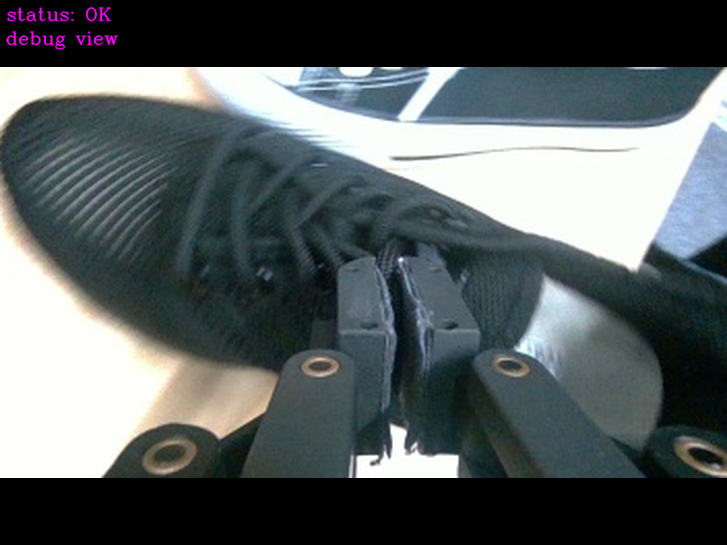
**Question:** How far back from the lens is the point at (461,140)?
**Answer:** Roughly 215 mm.

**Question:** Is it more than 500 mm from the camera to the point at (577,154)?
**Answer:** No.

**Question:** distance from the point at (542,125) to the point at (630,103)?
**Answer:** Roughly 42 mm.

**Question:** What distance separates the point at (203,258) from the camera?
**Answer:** Roughly 153 mm.

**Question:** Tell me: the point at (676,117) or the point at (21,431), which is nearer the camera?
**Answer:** The point at (21,431).

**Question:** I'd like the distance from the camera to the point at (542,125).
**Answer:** Roughly 214 mm.

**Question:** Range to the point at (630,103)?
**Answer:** Roughly 213 mm.

